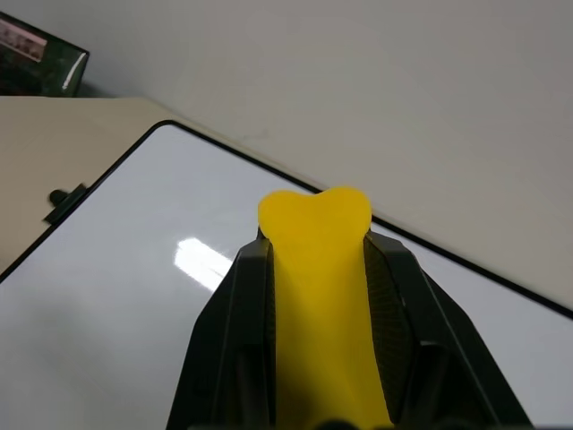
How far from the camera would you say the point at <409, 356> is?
approximately 63 millimetres
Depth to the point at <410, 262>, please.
approximately 79 millimetres
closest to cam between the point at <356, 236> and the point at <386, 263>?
the point at <386, 263>
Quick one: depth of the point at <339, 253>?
approximately 98 millimetres
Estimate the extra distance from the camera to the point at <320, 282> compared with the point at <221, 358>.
approximately 36 millimetres
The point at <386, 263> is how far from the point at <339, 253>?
approximately 21 millimetres
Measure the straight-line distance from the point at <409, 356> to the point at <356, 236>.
approximately 42 millimetres
